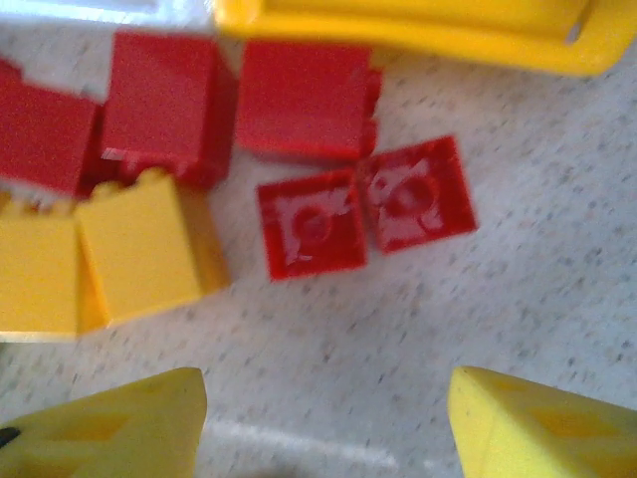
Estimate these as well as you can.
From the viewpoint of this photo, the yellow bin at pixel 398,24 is 11.3cm away.
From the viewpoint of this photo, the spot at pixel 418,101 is 14.5cm away.
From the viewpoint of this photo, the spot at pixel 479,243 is 14.5cm away.
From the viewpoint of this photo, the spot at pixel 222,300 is 14.9cm away.
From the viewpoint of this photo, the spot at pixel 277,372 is 14.9cm away.
